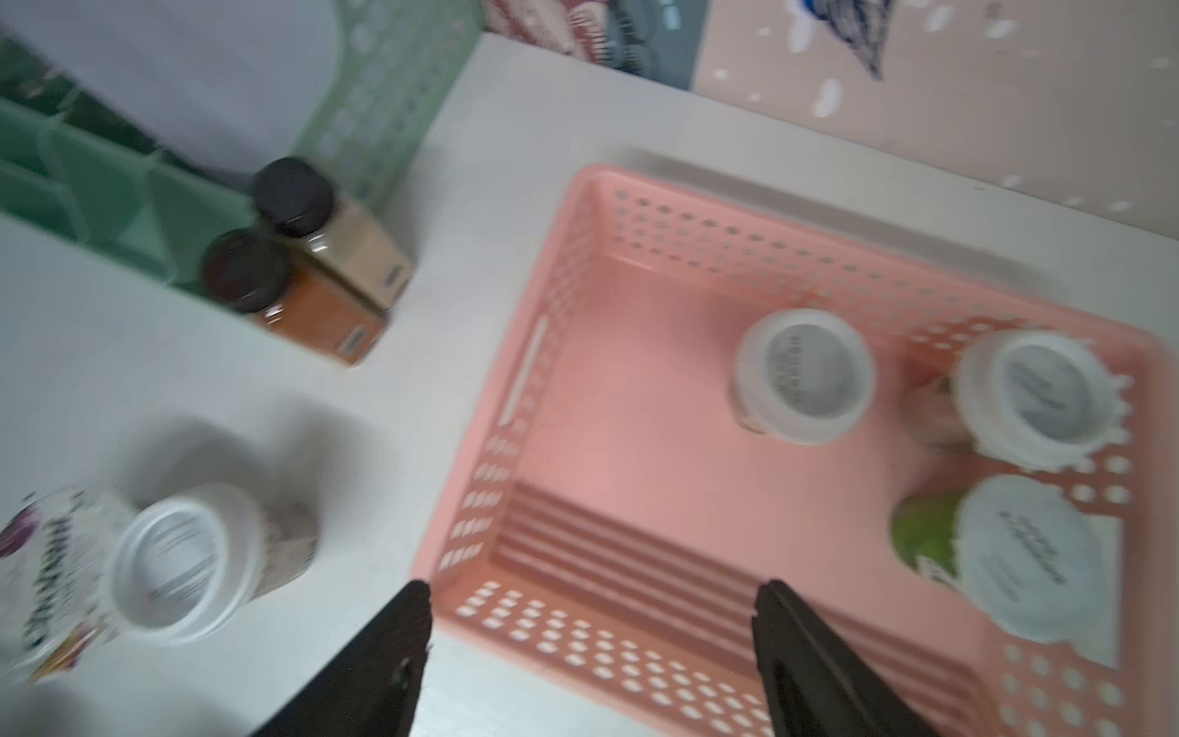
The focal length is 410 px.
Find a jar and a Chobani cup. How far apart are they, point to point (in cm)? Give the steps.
Jar: pixel (264, 280), depth ≈ 21.4 cm
Chobani cup: pixel (1001, 541), depth ≈ 21.0 cm
Gap in the image plane ≈ 39.8 cm
Depth gap = 21.4 − 21.0 = 0.4 cm
Distance = √(gap in the image plane² + depth gap²) = √(39.8² + 0.4²) = 39.8 cm
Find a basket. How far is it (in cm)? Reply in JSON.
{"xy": [619, 515], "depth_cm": 27.8}
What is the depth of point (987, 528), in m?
0.211
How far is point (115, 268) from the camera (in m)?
0.336
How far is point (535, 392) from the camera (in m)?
0.272
